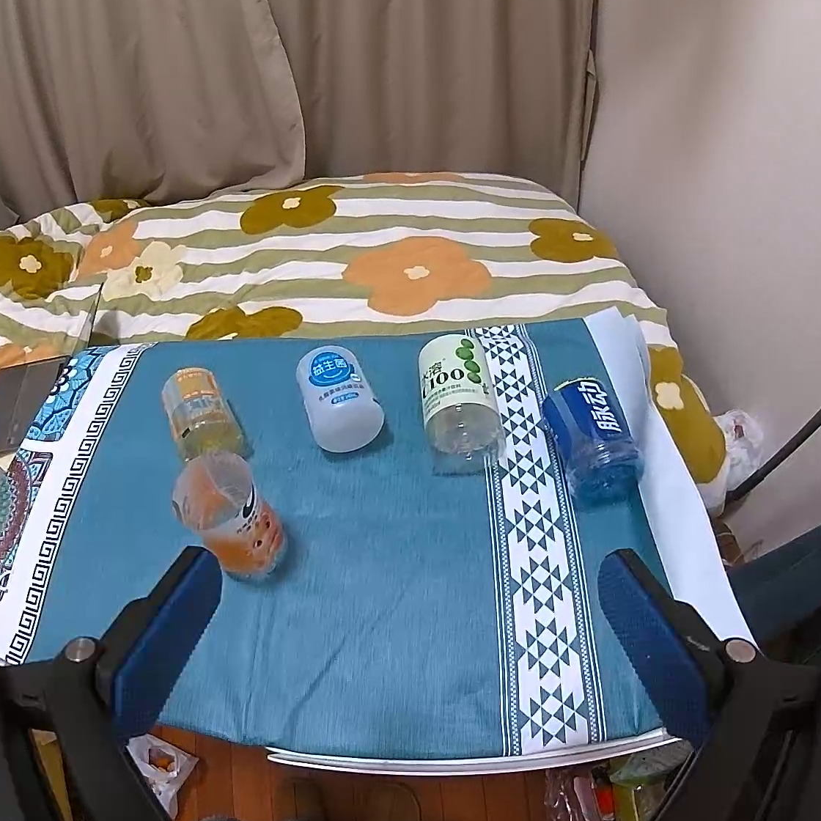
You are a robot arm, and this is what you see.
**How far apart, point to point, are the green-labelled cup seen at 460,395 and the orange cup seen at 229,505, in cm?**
18.7 cm.

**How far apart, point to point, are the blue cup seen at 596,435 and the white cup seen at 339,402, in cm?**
19.8 cm.

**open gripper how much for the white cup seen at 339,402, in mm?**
57 mm.

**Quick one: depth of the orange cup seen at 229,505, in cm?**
26.0 cm.

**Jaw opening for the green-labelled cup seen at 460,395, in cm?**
5.7 cm.

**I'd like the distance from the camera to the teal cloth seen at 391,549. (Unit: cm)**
33.0 cm.

